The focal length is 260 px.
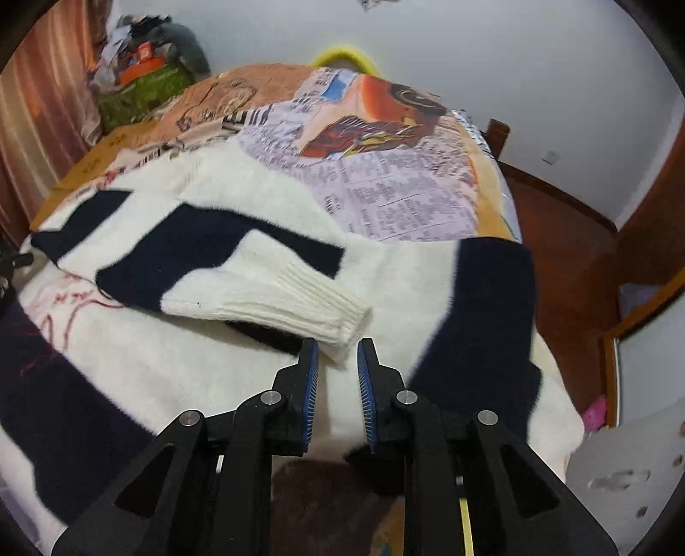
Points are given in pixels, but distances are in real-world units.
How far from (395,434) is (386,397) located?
0.016 metres

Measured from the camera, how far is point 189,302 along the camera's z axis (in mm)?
152

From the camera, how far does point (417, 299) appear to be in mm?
166

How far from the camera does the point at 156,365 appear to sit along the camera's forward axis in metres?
0.132

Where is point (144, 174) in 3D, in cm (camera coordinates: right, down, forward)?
(-25.6, -14.7, 26.5)

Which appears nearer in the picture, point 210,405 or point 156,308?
point 210,405

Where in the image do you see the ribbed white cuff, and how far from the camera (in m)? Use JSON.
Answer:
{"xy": [326, 317], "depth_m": 0.146}

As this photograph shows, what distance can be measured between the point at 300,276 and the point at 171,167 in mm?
253

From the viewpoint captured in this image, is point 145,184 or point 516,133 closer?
point 145,184

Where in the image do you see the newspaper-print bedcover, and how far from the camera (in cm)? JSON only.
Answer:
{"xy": [398, 188], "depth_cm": 24.3}

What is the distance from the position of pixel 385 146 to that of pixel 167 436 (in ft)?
1.087

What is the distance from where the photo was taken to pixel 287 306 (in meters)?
0.149

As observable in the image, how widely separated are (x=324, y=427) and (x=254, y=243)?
13.3cm

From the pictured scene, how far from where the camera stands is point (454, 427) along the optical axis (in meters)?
0.066

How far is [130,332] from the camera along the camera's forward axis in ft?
0.463

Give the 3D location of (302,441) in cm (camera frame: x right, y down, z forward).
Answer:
(-0.9, 4.5, 6.6)

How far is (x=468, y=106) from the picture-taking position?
1.044m

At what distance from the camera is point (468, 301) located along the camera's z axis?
0.140 meters

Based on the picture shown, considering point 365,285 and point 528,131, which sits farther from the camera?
point 528,131
